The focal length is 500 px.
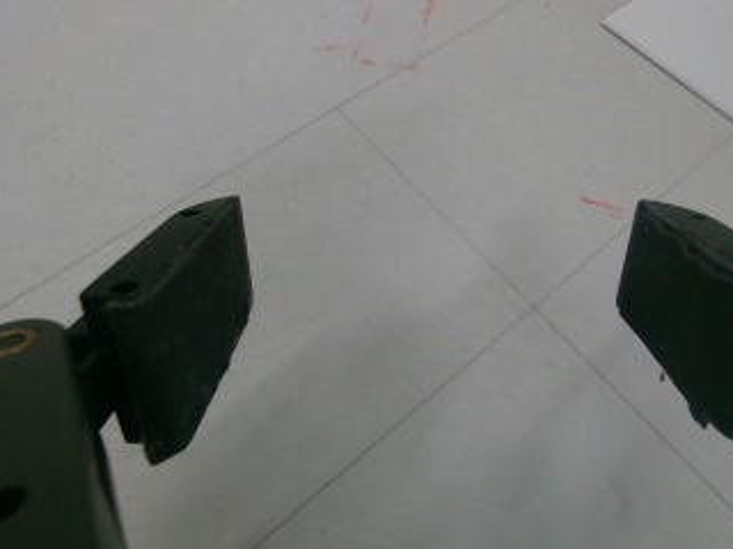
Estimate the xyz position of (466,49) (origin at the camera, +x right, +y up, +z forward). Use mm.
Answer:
(37, 83, 179)

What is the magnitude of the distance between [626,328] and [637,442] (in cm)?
3.1

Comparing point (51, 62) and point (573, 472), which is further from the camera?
point (51, 62)

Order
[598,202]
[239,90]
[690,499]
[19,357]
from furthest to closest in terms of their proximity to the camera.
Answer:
[239,90] → [598,202] → [690,499] → [19,357]

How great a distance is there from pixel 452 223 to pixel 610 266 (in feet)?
0.159

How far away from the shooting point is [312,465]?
0.409ft

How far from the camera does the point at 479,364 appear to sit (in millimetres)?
133

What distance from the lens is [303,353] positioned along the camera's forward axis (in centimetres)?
13.6

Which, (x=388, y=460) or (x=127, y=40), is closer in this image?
(x=388, y=460)

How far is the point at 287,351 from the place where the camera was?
0.137 m

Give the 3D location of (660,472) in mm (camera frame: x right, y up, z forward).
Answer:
(74, -50, 119)

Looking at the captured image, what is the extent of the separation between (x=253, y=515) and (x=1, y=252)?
10.7cm

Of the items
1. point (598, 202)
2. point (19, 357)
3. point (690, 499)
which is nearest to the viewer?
point (19, 357)

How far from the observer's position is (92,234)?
154 mm

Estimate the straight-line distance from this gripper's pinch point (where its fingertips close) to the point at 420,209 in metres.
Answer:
0.049

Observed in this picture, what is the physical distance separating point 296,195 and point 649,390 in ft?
0.380

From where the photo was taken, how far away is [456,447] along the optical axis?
0.125 metres

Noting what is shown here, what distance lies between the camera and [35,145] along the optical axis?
0.553ft

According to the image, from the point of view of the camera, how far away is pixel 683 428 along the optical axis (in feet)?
0.401

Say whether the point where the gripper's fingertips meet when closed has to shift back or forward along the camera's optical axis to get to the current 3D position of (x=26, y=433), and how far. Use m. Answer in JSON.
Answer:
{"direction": "back", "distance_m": 0.049}

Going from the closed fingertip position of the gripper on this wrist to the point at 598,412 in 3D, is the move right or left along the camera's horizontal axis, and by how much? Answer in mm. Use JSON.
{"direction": "right", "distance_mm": 48}

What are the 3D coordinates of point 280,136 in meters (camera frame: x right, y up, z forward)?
(-0.028, 0.046, 0.166)

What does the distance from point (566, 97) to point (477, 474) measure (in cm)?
12.9

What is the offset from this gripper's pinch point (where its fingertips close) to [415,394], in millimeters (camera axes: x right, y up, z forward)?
(0, -36, 23)

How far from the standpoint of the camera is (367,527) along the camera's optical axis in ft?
0.388

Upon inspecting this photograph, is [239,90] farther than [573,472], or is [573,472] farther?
[239,90]

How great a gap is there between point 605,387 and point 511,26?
0.445 feet
